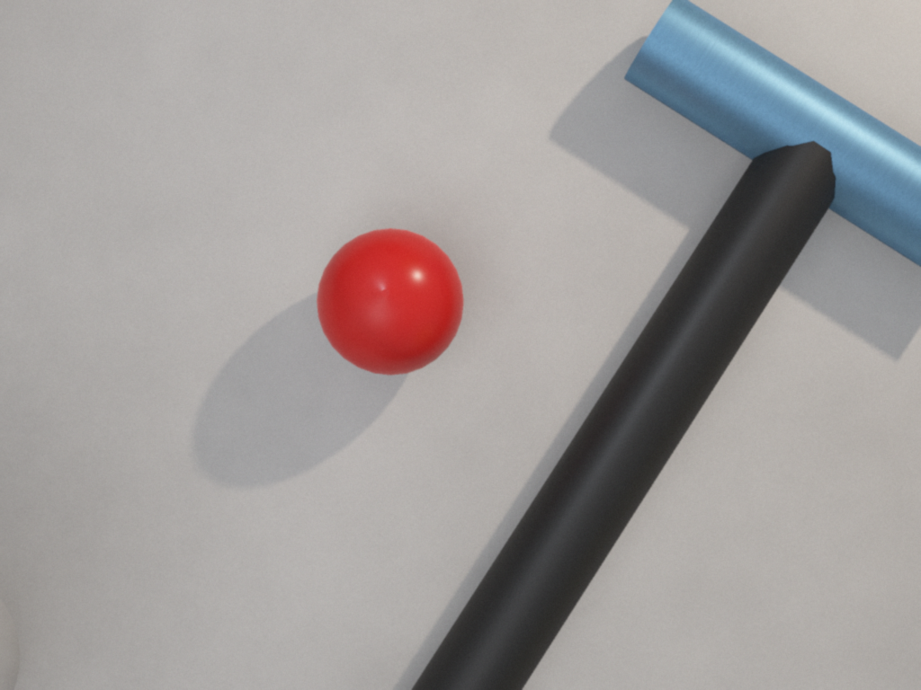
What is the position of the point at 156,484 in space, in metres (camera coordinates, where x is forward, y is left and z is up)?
(0.311, 0.086, -0.040)

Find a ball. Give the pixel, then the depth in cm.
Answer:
[390,301], 27.5 cm

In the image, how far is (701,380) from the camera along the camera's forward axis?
289 millimetres

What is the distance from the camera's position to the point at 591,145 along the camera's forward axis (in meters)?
0.318

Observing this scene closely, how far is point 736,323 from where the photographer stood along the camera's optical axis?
0.951 ft

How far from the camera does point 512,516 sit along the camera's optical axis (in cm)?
31.0

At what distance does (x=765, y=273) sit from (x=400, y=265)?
97mm

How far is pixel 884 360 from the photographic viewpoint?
313 millimetres

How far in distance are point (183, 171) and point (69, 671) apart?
14.6 cm

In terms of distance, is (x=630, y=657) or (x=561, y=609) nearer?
(x=561, y=609)

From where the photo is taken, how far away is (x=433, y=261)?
0.282 metres

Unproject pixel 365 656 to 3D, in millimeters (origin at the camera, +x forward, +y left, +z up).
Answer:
(307, 27, -88)

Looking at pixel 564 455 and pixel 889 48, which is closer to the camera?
pixel 564 455

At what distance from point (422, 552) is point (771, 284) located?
0.122 meters

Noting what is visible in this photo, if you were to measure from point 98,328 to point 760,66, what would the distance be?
19.9cm

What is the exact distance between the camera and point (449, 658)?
0.939 feet

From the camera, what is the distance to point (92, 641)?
307 millimetres

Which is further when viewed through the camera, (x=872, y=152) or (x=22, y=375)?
(x=22, y=375)
